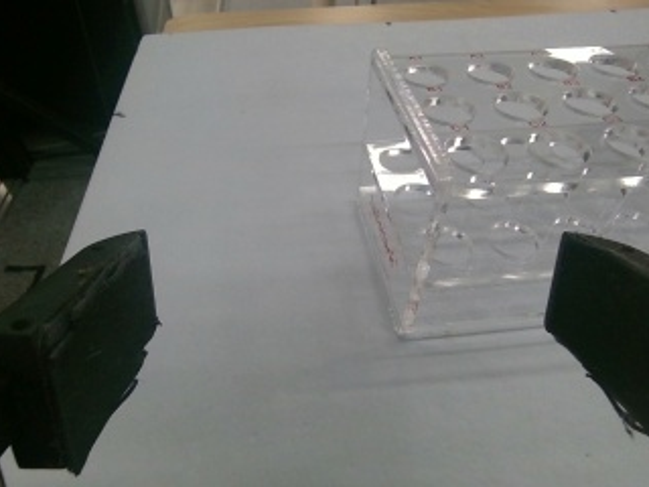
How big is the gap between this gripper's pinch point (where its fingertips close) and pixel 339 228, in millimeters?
92

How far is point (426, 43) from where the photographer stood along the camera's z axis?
34.5 centimetres

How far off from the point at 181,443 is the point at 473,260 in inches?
4.37

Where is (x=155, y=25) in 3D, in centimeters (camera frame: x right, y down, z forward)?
(-57.3, -73.7, 145.6)

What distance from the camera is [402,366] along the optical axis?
157 mm

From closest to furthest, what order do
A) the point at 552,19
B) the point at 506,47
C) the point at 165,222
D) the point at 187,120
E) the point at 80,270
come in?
the point at 80,270 → the point at 165,222 → the point at 187,120 → the point at 506,47 → the point at 552,19

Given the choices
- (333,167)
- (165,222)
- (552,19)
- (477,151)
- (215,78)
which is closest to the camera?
(477,151)

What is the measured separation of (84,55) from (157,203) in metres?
1.188

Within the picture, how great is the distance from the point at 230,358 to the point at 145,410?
32mm

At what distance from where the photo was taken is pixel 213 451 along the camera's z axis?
134 millimetres

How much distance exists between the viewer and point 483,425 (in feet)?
0.471

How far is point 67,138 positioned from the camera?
1263 millimetres

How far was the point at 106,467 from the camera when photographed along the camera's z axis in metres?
0.129

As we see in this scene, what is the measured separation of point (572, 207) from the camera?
13.3cm

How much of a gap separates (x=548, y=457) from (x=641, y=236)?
0.255 feet

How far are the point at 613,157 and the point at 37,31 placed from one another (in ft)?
4.438

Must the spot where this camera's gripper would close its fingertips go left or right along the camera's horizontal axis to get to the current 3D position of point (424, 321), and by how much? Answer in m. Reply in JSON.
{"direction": "right", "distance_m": 0.033}

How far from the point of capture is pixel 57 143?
1340mm

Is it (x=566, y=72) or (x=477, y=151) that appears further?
(x=566, y=72)

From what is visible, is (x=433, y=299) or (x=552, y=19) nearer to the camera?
(x=433, y=299)

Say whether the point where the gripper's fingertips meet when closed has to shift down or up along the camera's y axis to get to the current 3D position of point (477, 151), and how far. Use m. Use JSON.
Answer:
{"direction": "up", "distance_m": 0.027}

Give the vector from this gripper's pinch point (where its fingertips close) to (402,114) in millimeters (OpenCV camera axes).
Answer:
(20, -42, 28)

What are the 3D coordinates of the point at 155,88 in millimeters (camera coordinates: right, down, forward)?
(-114, -104, 290)

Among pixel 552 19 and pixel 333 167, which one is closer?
pixel 333 167

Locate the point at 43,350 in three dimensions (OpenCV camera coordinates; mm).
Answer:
(-39, 15, 59)

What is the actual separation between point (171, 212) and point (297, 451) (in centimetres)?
12.5

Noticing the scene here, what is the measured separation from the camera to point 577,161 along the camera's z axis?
0.123 meters
